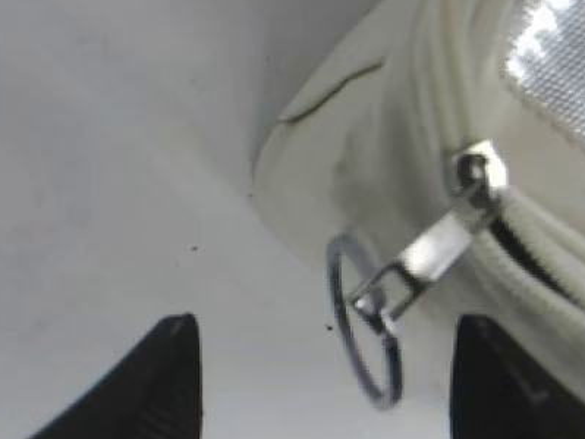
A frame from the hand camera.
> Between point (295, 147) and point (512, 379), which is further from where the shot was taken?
point (295, 147)
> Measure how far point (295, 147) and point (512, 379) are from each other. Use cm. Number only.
13.9
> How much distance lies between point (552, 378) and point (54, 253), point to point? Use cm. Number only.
16.8
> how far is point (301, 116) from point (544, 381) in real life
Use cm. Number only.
14.9
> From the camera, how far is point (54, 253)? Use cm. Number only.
22.6
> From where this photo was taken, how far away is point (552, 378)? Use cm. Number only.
9.7
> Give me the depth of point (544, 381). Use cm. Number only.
9.6
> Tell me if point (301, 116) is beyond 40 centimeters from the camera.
no
